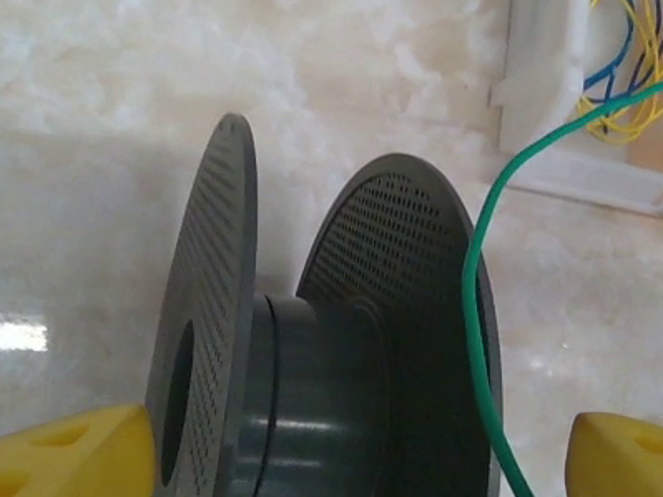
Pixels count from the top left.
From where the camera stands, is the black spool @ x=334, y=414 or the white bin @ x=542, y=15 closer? black spool
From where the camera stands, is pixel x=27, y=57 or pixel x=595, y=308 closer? pixel x=27, y=57
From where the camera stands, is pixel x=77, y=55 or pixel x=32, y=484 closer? pixel x=32, y=484
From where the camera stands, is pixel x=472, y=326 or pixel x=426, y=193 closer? pixel x=472, y=326
